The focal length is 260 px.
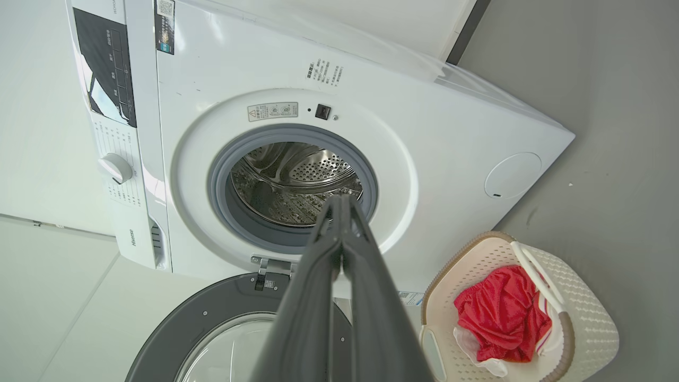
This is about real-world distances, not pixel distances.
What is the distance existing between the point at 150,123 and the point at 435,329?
67.8cm

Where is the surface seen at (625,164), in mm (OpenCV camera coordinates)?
(474, -41, 407)

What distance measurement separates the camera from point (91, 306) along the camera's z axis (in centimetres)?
118.9

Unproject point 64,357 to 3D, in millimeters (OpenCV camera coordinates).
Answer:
(-1152, 715, 1037)

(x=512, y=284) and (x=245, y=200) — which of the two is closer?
(x=512, y=284)

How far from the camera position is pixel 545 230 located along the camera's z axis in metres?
0.517

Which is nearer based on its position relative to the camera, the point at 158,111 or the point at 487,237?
the point at 158,111

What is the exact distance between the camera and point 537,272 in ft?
1.137

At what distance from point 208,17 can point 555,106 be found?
0.668 m

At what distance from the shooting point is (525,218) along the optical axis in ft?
1.839

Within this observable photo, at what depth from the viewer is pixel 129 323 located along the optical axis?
3.876 feet

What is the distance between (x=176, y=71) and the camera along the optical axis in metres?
0.363

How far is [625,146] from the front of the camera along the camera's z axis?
0.412 meters

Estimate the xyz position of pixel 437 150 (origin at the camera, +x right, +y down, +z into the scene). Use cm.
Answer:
(17.7, -6.8, 46.1)

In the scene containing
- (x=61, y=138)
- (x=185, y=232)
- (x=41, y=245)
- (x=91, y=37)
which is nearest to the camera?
(x=91, y=37)

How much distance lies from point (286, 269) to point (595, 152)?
678mm

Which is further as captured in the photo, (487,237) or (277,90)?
(487,237)

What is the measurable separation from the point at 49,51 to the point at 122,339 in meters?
1.196

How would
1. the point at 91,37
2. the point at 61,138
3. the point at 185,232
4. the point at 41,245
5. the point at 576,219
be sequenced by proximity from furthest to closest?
the point at 41,245, the point at 61,138, the point at 185,232, the point at 576,219, the point at 91,37

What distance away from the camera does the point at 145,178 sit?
482mm

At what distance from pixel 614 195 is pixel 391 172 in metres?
0.371

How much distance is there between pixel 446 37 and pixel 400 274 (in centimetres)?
78.6

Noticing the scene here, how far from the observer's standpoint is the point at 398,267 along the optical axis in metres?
0.666
